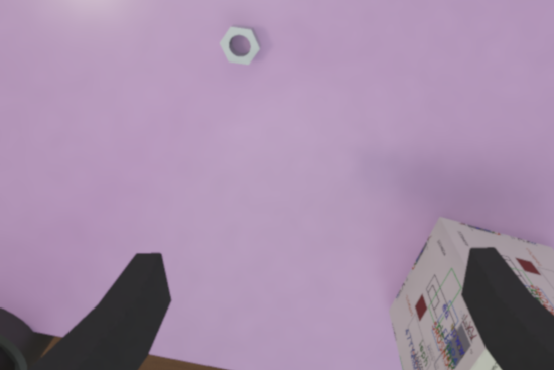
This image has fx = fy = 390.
You're looking through the wrist camera. How would you move to aim straight at the box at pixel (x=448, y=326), in m? Reply in plain English. Answer: Centering the claw on the box means moving it 0.078 m right and 0.093 m down.
Find: distance between gripper tips and the nut. (in m) Reply in plain English. Answer: The distance separating the nut from the fingertips is 0.136 m.
sideways offset point (x=525, y=199) vs gripper
(in m) Reply in plain English. Answer: To be in line with point (x=525, y=199), the fingertips should slide 0.148 m right.
Checking alignment with point (x=500, y=86): does the arm go left or right? Reply in plain English. Answer: Relative to the gripper, point (x=500, y=86) is on the right.
